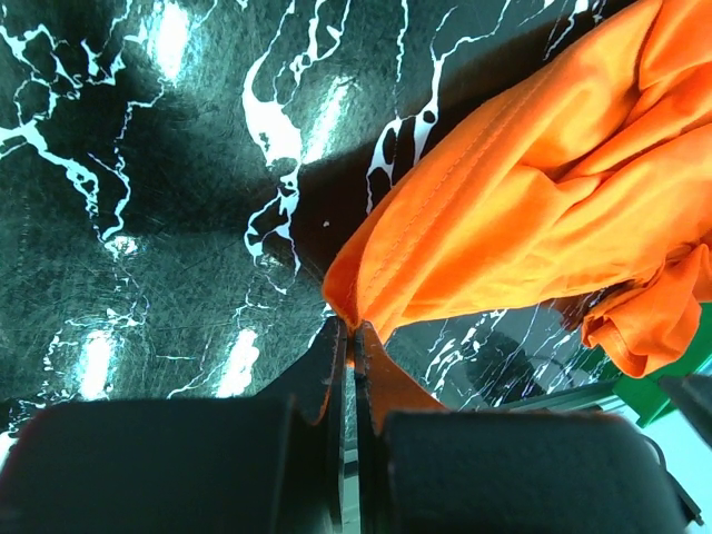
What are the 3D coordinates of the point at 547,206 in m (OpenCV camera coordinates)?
(0.092, -0.031, 0.208)

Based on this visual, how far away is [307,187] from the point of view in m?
0.157

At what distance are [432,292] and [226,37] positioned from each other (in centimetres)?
14.4

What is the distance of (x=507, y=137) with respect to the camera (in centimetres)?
16.9

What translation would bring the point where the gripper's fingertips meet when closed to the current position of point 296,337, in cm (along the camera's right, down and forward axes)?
(-2.6, 1.1, 4.9)

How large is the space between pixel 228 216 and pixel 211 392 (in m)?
0.085

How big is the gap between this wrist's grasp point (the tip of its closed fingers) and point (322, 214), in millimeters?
46

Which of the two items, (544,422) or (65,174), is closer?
(544,422)

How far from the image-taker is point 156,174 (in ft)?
0.413

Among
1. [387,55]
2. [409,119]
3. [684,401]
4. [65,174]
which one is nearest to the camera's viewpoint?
[65,174]

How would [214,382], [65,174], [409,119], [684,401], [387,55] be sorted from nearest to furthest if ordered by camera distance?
[65,174], [387,55], [409,119], [214,382], [684,401]

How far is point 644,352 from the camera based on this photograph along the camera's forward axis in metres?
0.370

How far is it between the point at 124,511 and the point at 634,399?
0.706 meters

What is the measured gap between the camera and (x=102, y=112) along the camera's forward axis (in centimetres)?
11.0

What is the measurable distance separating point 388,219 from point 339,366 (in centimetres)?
8.0

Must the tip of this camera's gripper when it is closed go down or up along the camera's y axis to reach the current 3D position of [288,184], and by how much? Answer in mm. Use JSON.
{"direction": "up", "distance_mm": 50}

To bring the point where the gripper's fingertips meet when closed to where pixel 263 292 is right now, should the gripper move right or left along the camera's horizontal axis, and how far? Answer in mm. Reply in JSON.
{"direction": "left", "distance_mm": 36}

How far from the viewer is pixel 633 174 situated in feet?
0.797

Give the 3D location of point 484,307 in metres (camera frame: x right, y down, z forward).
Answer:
(0.078, 0.022, 0.267)

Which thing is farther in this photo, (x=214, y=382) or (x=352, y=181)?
(x=214, y=382)

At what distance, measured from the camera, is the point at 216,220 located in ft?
0.474

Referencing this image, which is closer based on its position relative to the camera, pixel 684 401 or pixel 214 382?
pixel 214 382

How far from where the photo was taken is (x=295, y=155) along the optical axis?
0.482 ft

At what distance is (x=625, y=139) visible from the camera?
222mm

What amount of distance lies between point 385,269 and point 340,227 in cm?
2.5

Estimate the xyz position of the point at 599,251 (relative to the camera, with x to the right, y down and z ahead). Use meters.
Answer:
(0.179, -0.014, 0.320)

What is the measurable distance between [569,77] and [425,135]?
0.062m
